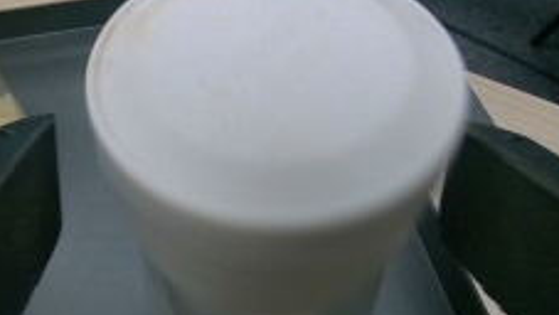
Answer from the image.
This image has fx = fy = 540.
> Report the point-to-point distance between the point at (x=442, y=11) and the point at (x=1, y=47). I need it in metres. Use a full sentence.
The Euclidean distance from the point at (x=442, y=11) to the point at (x=1, y=47) measures 1.7 meters.
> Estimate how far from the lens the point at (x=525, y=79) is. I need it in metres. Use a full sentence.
From the look of it, the point at (x=525, y=79) is 1.7 meters from the camera.
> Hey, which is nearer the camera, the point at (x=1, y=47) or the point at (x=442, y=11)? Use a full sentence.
Between the point at (x=442, y=11) and the point at (x=1, y=47), the nearer to the camera turns out to be the point at (x=1, y=47).
